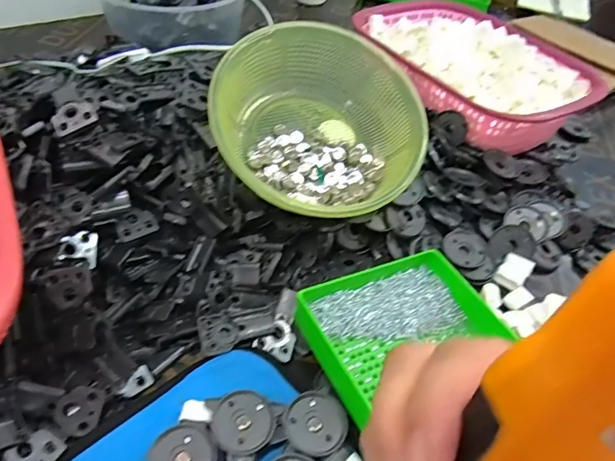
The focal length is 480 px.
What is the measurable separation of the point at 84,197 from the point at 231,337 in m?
0.168

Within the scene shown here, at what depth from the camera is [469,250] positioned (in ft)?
1.573

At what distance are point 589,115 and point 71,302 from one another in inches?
28.21

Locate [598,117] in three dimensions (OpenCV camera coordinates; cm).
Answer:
(42.1, -16.4, 70.6)

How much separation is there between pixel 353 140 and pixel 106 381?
0.313 m

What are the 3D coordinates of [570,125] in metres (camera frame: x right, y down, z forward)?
(0.365, -0.147, 0.678)

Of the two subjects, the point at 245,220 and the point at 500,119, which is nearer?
the point at 245,220

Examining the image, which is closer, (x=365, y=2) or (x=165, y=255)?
(x=165, y=255)

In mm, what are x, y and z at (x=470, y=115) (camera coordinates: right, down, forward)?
(183, -130, 545)

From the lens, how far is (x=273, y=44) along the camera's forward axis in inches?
17.99

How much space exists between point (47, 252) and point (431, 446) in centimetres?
33.5

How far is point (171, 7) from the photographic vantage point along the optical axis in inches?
27.54

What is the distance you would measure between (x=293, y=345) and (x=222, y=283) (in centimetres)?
7.9

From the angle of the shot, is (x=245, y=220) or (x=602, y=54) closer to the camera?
(x=245, y=220)

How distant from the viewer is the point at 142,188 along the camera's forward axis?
423 millimetres

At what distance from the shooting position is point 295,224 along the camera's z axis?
17.60 inches

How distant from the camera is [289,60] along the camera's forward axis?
1.559 ft

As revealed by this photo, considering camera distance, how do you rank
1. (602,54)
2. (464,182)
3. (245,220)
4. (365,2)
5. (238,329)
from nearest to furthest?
1. (238,329)
2. (245,220)
3. (464,182)
4. (602,54)
5. (365,2)

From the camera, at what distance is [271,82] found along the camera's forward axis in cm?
47.6

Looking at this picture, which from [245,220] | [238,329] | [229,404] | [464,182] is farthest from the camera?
[464,182]

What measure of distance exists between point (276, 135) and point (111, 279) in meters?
0.202

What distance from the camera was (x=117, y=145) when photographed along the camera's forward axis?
1.271ft

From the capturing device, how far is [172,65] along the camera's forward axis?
1.564 ft
